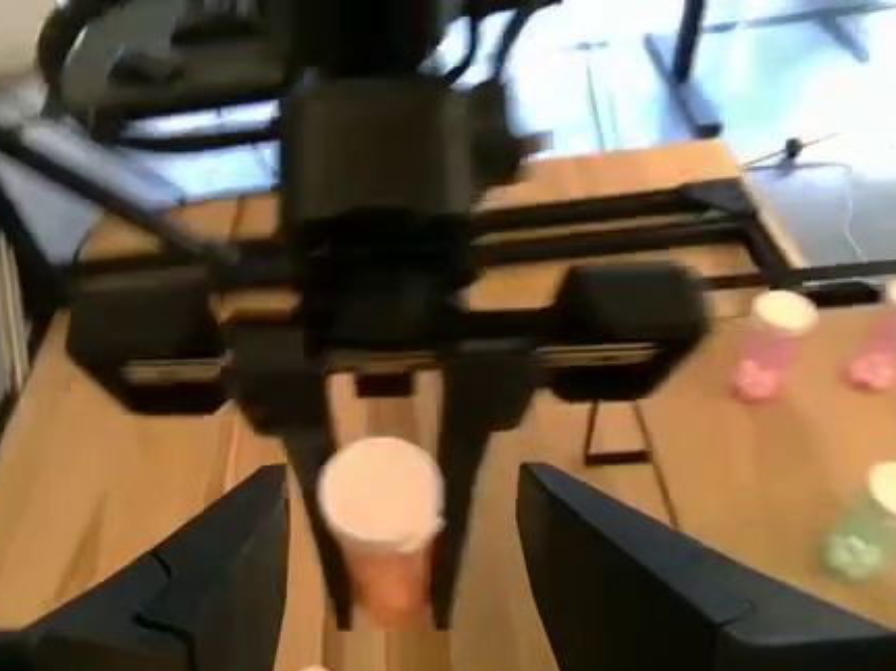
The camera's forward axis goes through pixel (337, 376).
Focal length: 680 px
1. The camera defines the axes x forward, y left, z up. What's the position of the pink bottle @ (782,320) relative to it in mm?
(331, -214, 26)
